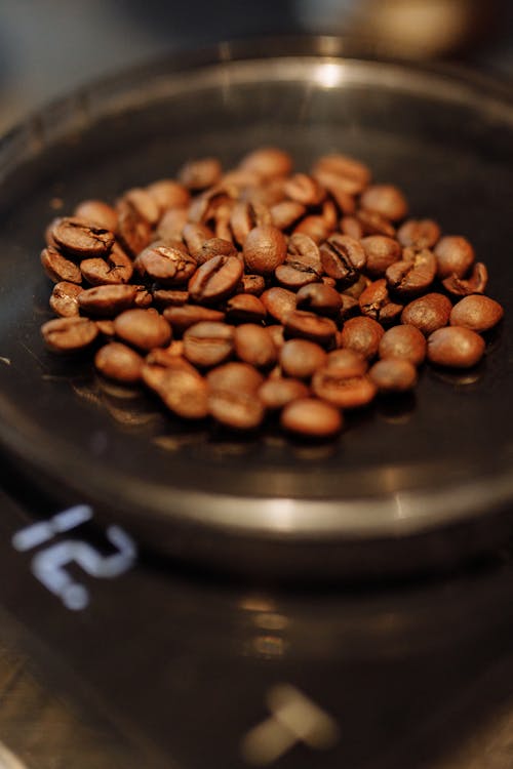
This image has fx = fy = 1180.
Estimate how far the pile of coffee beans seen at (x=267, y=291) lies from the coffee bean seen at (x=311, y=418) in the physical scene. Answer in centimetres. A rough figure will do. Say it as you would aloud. Three centimetres
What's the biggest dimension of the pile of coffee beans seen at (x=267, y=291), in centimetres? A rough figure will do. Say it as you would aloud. Eight centimetres
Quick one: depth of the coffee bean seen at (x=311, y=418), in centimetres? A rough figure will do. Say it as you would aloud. Eighteen centimetres
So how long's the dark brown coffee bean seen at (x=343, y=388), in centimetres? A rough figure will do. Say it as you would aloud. One centimetre
